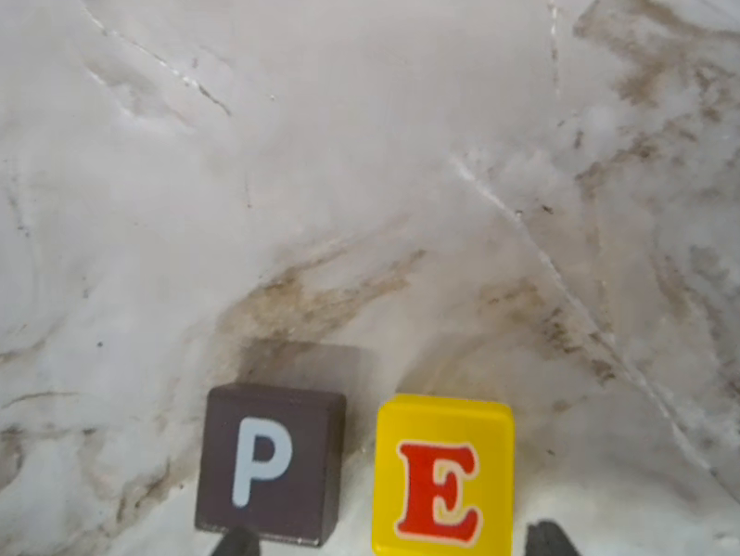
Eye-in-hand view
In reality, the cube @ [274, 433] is 3.2cm wide.
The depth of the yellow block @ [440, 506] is 12.8cm.
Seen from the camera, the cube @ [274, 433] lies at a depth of 14.0cm.
